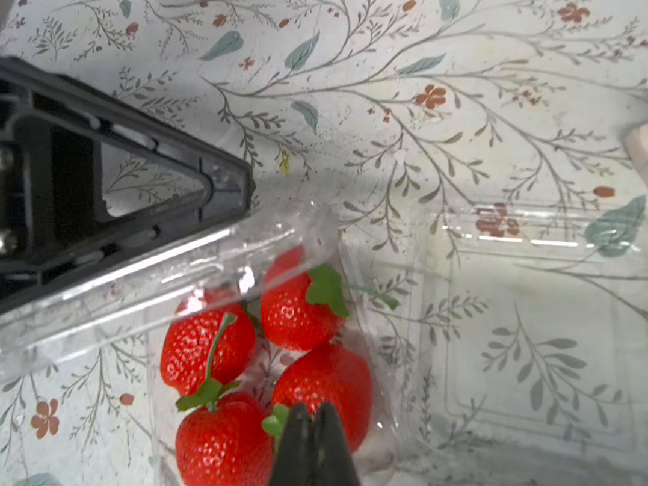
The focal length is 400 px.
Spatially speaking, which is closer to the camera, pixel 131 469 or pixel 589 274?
pixel 589 274

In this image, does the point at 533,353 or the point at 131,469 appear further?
the point at 131,469

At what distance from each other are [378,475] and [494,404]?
121mm

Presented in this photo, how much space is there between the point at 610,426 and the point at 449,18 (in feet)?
0.689

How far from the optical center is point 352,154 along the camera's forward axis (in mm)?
227

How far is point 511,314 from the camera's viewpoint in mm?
186

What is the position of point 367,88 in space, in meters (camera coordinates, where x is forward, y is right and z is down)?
(0.238, 0.026, -0.088)

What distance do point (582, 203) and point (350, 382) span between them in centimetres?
13.3

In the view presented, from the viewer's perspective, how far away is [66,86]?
105 mm

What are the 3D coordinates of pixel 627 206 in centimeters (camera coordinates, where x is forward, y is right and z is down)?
(18.7, 13.9, -1.6)

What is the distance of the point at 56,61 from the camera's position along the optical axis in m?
0.315

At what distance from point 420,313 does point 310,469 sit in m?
0.124

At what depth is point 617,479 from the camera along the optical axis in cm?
16.2

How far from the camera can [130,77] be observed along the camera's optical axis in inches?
11.32

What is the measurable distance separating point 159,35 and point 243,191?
237 mm

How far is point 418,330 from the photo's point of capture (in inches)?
7.58

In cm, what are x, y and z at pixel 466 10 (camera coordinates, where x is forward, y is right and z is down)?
(23.8, 8.8, -13.4)

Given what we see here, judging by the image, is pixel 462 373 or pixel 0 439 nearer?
pixel 462 373

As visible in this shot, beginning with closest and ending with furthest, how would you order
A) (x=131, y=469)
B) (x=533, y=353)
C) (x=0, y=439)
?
(x=533, y=353), (x=131, y=469), (x=0, y=439)

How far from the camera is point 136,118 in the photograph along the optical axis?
11.4 cm

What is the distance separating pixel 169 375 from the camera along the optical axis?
0.181m

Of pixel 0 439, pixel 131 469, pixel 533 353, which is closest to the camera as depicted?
pixel 533 353

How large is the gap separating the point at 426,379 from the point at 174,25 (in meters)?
0.287
